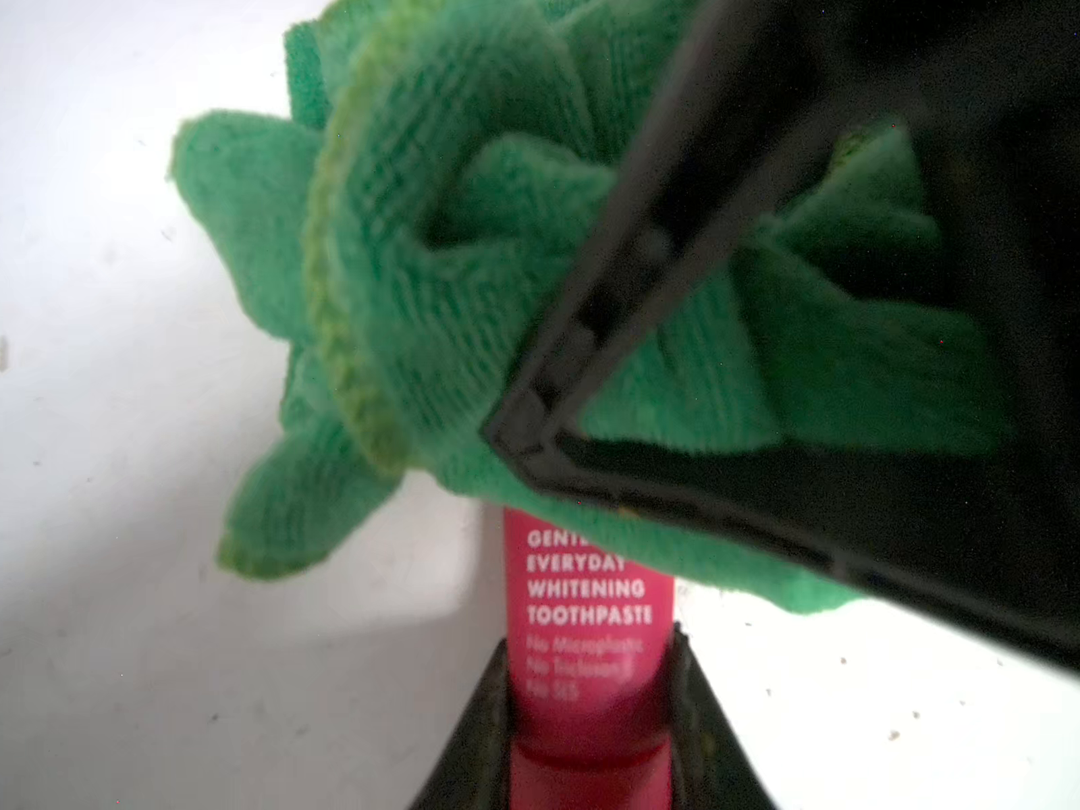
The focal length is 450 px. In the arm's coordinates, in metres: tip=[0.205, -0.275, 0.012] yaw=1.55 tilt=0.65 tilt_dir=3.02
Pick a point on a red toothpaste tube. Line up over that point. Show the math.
Red toothpaste tube: at (588, 595)
Spot straight below the gripper: (584, 654)
Error right in the picture ≈ 0.000 m
Error up in the picture ≈ 0.015 m
Picture right, in the arm's axes = (cos(yaw), sin(yaw)) = (cos(1.55), sin(1.55)) = (0.021, 1.000)
Picture up, in the arm's axes = (-sin(yaw), cos(yaw)) = (-1.000, 0.021)
Move = error right * picture right + error up * picture up = 0.000 * (0.021, 1.000) + 0.015 * (-1.000, 0.021) = (-0.015, 0.000) m
Goal = tip + move = (0.205, -0.275) + (-0.015, 0.000) = (0.190, -0.275) m
Length of the move = sqrt((-0.015)^2 + 0.000^2) = 0.015 m
Lined up to begin with (within 0.02 m)? 0.015 < 0.02, so yes
